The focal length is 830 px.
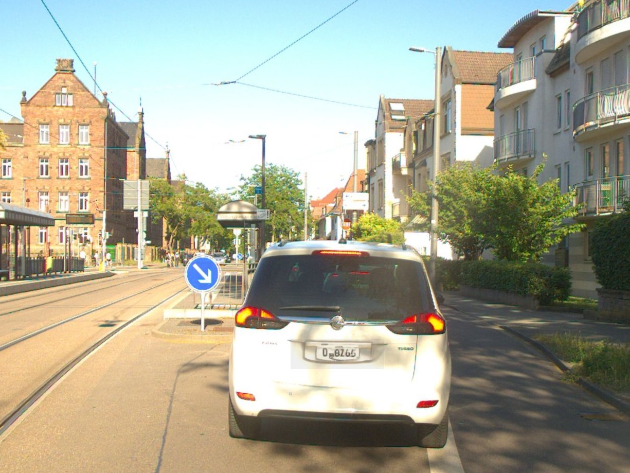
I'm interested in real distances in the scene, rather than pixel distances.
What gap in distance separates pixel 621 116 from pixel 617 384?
779 inches

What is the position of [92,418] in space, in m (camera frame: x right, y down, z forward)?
(-2.06, 1.60, 7.62)

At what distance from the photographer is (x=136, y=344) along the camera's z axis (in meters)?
14.1

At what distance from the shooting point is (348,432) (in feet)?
23.1

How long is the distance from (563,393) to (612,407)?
2.98 feet

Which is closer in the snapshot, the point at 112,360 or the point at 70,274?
the point at 112,360

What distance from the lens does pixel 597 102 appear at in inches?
1093

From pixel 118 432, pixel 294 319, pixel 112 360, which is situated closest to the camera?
pixel 294 319

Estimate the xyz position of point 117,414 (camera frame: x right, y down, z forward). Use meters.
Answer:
(-1.90, 1.63, 7.91)

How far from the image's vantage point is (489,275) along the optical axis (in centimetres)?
2761

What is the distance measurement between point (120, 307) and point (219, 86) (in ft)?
22.4

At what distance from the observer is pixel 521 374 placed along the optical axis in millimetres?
11397

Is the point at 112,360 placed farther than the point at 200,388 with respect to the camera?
Yes

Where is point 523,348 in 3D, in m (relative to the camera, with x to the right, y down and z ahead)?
(3.66, 1.87, 14.62)

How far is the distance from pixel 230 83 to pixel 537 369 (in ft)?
39.9

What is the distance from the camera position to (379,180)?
7036 centimetres

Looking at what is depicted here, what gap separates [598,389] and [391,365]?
496 cm

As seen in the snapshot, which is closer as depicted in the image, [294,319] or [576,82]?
[294,319]

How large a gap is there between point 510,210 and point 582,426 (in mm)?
21631

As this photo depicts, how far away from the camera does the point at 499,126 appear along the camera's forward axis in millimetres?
40740

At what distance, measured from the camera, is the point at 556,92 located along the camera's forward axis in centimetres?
3473

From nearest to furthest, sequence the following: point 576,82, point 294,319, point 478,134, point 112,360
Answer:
point 294,319 < point 112,360 < point 576,82 < point 478,134

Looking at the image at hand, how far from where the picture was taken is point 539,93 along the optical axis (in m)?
35.3
